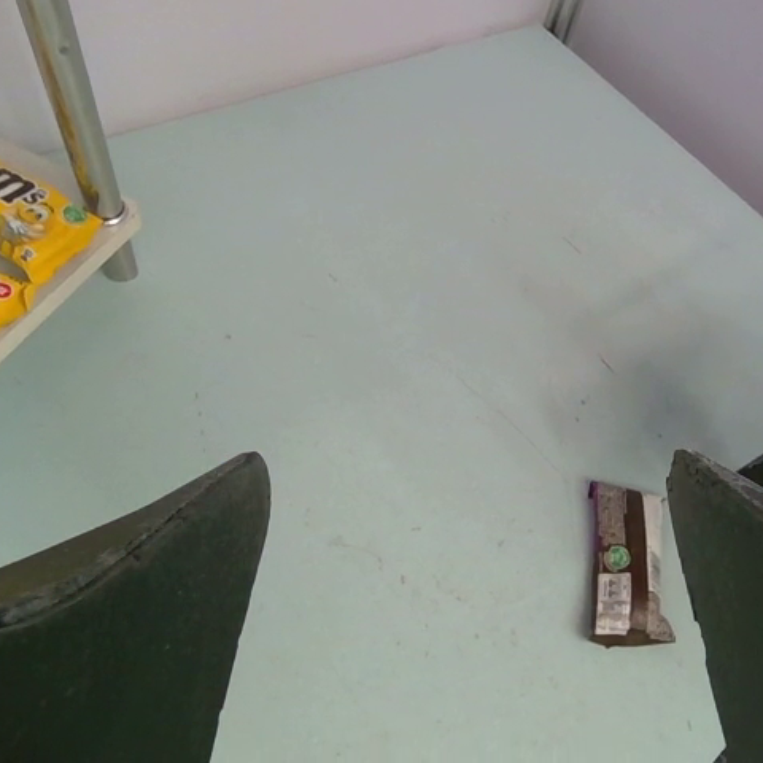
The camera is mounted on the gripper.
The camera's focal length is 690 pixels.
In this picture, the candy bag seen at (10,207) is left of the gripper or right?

I'm going with left.

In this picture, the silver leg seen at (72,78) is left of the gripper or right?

I'm going with left.

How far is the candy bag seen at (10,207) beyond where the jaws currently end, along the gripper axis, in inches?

11.5 inches or so.

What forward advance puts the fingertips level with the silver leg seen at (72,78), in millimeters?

It's 311 millimeters.

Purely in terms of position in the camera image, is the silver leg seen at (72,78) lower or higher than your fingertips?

In the camera image, the silver leg seen at (72,78) appears higher than the fingertips.

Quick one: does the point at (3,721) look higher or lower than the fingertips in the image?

The point at (3,721) is lower in the image.

